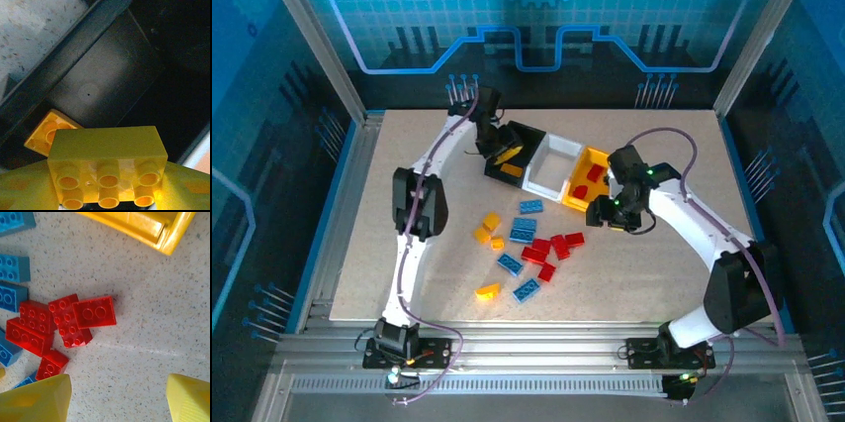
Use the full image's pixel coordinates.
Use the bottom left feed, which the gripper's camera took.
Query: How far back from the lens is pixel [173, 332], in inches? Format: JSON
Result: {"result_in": 7}
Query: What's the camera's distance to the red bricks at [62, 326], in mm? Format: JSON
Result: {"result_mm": 214}
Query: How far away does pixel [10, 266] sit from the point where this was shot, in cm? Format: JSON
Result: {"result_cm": 21}
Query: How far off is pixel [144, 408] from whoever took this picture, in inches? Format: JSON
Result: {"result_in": 9}
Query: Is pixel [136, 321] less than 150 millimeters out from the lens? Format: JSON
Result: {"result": false}
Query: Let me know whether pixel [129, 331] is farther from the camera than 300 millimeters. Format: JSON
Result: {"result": false}
